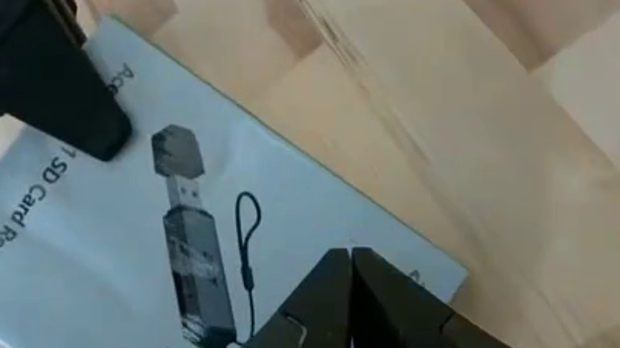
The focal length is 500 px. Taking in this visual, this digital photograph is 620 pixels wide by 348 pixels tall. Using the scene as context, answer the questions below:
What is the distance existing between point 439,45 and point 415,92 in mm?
18

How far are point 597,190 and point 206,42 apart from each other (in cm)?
16.1

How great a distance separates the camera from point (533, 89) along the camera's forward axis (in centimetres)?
15.1

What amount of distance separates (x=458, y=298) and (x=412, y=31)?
0.302ft

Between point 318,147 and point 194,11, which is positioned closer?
point 318,147

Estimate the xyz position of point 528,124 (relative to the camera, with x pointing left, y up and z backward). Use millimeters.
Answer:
(-66, 15, -149)

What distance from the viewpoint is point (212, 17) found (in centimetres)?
21.9

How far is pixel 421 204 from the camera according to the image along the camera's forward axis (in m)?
0.157

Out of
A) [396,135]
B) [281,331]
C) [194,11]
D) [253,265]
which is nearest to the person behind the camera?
[281,331]

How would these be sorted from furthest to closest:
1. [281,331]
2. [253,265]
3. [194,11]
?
1. [194,11]
2. [253,265]
3. [281,331]

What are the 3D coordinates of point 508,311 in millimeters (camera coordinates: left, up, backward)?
(-56, -39, -138)

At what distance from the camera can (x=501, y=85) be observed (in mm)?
156

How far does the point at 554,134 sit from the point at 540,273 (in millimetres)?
41

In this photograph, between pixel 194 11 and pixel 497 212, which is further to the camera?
pixel 194 11

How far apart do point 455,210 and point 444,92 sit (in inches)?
1.56

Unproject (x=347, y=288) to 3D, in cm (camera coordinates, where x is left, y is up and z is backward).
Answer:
(-0.6, -1.9, -8.2)

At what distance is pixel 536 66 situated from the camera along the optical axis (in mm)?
153

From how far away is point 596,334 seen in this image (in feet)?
0.417

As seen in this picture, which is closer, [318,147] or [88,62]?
[88,62]

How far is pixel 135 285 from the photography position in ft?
0.456

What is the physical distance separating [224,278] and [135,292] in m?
0.026

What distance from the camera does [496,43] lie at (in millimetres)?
160

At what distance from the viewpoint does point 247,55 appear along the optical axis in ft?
0.670
